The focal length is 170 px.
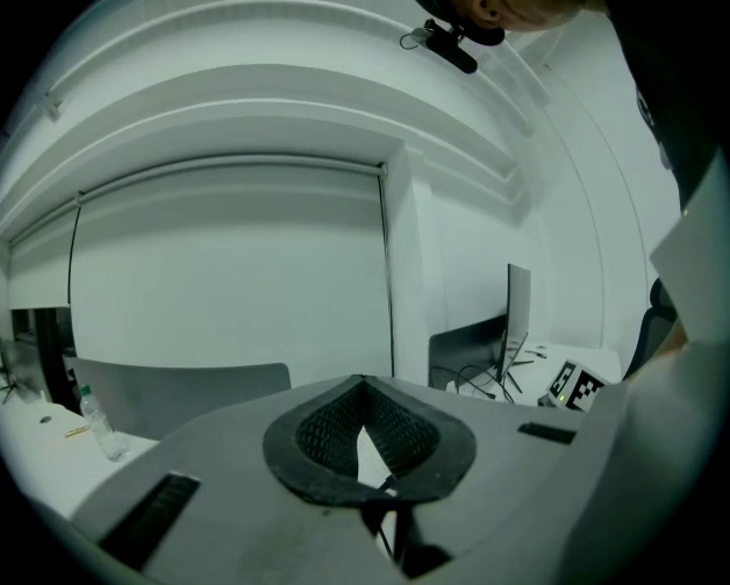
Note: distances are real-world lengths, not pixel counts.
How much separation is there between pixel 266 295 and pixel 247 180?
1.599 feet

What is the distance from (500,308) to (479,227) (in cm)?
46.9

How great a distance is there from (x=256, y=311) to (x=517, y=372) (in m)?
1.11

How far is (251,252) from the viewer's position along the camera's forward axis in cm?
58.2

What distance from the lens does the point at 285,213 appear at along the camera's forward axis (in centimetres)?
62.6

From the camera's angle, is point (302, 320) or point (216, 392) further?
point (302, 320)

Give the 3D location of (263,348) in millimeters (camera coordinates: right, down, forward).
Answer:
(-383, 212, 591)

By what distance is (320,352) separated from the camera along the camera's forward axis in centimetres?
66.9

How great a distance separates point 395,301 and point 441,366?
0.33 m

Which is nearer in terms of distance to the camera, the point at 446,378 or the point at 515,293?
the point at 515,293

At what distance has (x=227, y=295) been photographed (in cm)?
54.6

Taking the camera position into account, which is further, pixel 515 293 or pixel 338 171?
pixel 338 171

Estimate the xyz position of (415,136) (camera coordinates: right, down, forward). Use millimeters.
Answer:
(233, -714, 626)

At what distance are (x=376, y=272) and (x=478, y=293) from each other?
1.671 feet

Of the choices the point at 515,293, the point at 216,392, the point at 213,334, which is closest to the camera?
the point at 216,392

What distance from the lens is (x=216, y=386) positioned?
308mm

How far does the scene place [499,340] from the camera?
2.331 feet

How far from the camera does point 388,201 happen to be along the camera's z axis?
0.76 meters

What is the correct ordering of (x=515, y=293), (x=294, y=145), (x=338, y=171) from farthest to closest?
(x=338, y=171)
(x=294, y=145)
(x=515, y=293)

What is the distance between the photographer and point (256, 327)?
1.916 ft

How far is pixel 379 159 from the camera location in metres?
0.72

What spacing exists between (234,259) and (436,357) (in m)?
0.80

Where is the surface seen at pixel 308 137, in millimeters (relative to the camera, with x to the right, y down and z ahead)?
(-224, -617, 542)
